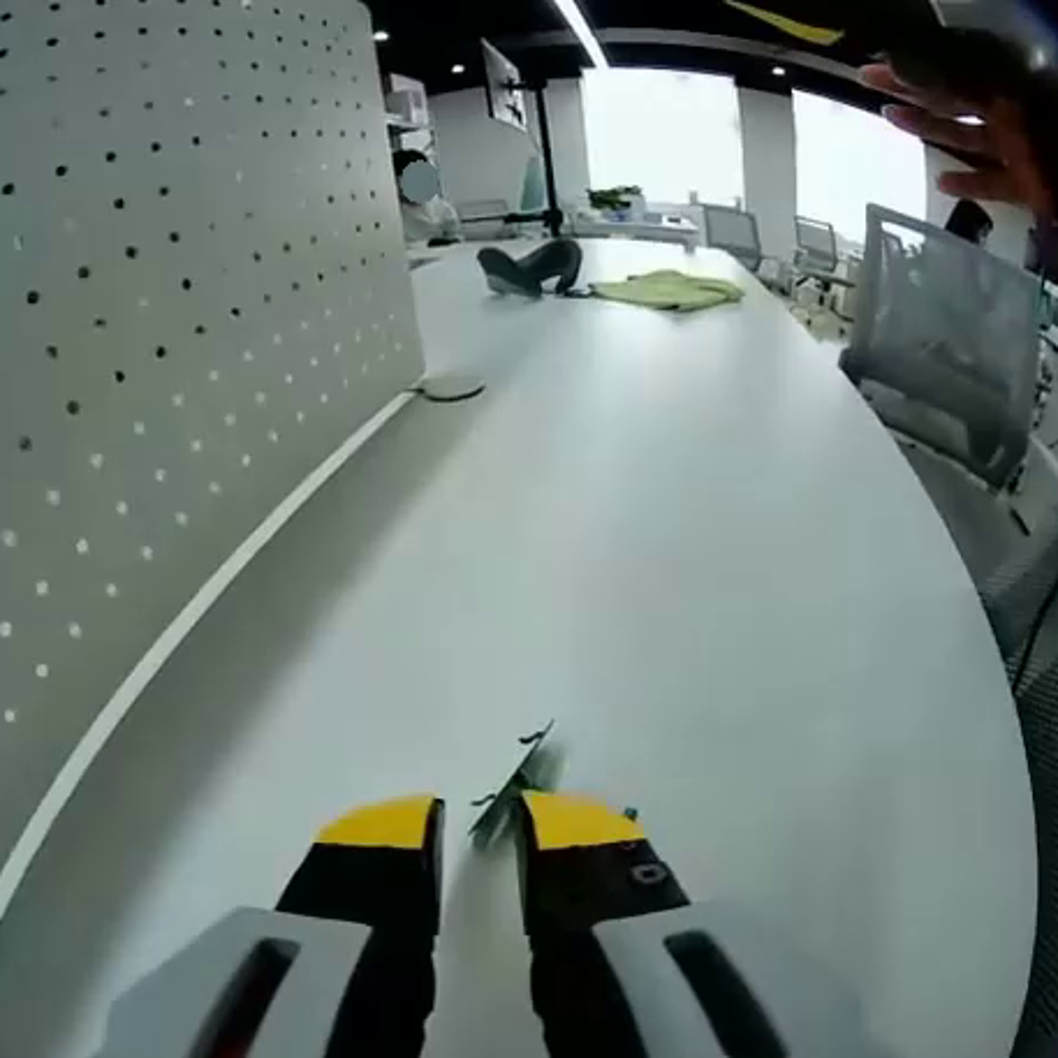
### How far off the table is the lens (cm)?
15.6 cm

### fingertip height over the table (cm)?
3.6 cm

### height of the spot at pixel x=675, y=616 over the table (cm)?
0.0 cm

